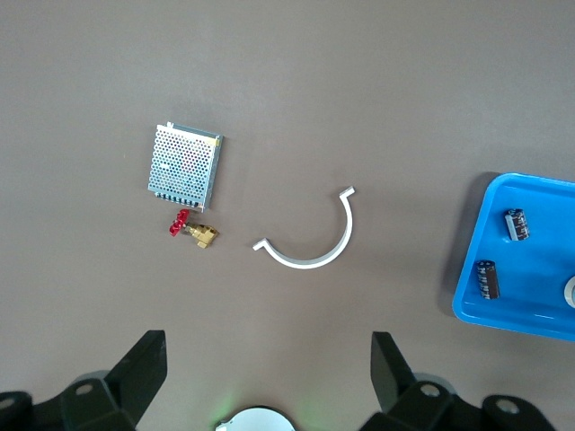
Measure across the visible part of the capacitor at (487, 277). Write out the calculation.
Actual size ≈ 6.6 cm
Edge pixels: (484, 260), (491, 298)
Apparent size = √((491 - 484)² + (298 - 260)²) = 39 px
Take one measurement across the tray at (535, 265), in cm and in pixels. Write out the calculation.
Actual size ≈ 26.3 cm
Edge pixels: (512, 329), (538, 177)
Apparent size = √((538 - 512)² + (329 - 177)²) = 154 px
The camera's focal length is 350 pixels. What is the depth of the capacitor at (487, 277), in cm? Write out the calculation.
Distance from the camera = focal length × actual size / apparent size = 350 × 6.6 / 39 = 59.2 cm
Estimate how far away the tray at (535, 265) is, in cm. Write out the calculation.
Distance from the camera = focal length × actual size / apparent size = 350 × 26.3 / 154 = 59.8 cm
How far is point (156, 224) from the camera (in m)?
0.632
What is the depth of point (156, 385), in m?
0.141
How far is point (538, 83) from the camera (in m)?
0.537
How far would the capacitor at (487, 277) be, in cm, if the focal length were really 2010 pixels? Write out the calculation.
Distance from the camera = focal length × actual size / apparent size = 2010 × 6.6 / 39 = 340.2 cm
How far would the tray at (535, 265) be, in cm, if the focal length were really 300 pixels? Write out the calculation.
Distance from the camera = focal length × actual size / apparent size = 300 × 26.3 / 154 = 51.2 cm
